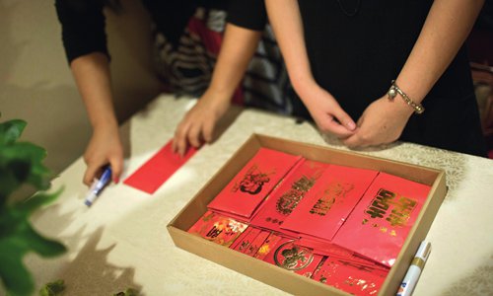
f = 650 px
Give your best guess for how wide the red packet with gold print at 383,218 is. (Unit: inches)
3.3
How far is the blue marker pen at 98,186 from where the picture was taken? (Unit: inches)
46.2
